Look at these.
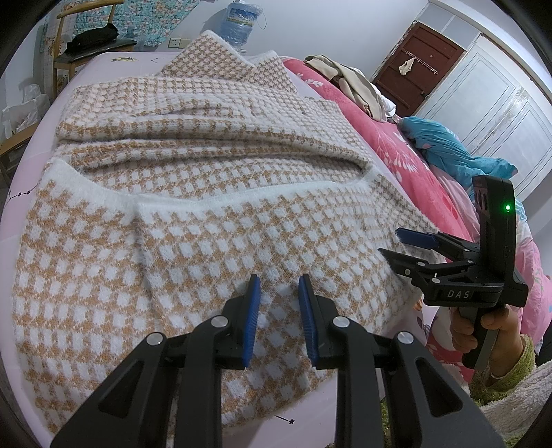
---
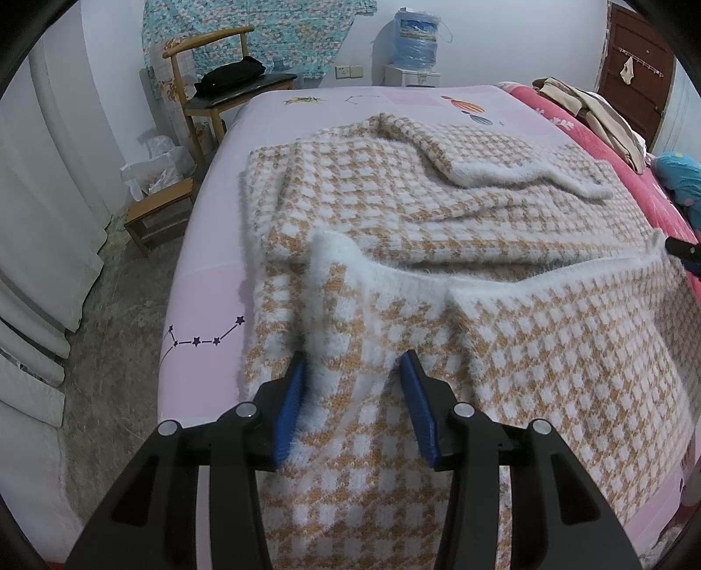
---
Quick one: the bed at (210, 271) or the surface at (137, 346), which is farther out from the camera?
The surface at (137, 346) sits farther back.
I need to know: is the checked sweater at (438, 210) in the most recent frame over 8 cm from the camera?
yep
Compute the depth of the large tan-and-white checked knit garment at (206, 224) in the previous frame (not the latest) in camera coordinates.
Somewhere near 12.6 cm.
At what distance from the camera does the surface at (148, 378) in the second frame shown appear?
That's 58.1 cm.
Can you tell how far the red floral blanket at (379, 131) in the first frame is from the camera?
Roughly 45.9 cm from the viewpoint.
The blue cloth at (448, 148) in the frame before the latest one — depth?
The depth is 59.4 cm.
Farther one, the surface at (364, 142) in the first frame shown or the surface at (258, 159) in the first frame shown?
The surface at (364, 142) in the first frame shown is the more distant one.
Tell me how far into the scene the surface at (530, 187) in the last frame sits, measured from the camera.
Close to 16.5 cm.
